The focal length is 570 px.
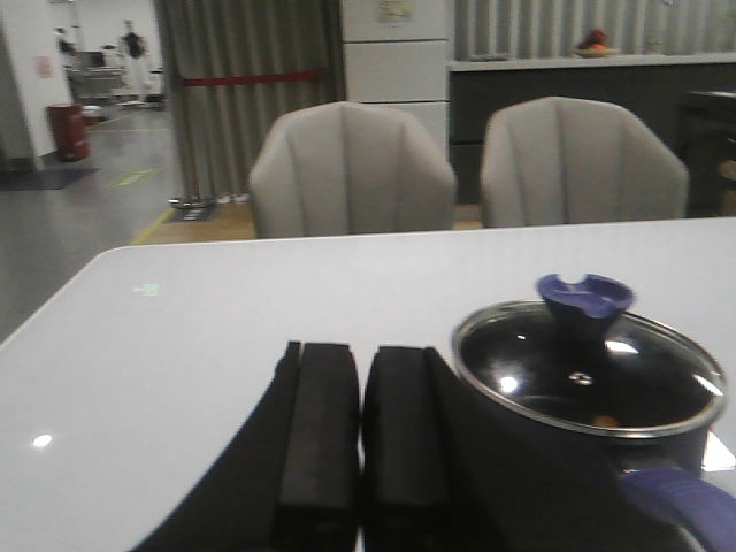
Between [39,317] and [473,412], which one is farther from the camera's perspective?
[39,317]

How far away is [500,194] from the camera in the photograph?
4.195 feet

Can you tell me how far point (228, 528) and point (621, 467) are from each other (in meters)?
0.293

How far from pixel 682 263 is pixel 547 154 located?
2.090 feet

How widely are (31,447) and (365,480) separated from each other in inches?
18.08

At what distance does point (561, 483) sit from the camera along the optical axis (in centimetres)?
7.6

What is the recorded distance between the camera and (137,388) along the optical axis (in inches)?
20.54

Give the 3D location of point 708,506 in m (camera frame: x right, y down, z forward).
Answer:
(0.148, 0.110, 0.248)

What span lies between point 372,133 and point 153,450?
40.19 inches

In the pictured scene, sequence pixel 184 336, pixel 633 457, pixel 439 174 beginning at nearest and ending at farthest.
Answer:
pixel 633 457
pixel 184 336
pixel 439 174

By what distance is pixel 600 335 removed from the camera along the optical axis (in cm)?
36.4

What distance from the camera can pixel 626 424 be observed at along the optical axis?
12.40 inches

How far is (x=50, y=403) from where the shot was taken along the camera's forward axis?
503mm

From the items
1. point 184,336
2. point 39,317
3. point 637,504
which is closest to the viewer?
point 637,504

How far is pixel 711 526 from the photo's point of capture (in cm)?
23.7

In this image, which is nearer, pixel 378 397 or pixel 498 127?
pixel 378 397

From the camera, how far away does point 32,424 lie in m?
0.474

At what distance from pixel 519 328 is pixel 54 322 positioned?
20.53 inches

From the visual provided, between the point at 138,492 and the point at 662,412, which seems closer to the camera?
the point at 662,412

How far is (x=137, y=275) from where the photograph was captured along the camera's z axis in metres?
0.779

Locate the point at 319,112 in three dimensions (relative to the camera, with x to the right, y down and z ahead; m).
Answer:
(-0.117, -0.331, 1.337)

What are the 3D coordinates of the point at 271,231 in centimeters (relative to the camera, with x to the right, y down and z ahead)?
(-21.2, -4.6, 124.3)

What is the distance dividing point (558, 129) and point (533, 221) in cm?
23.6
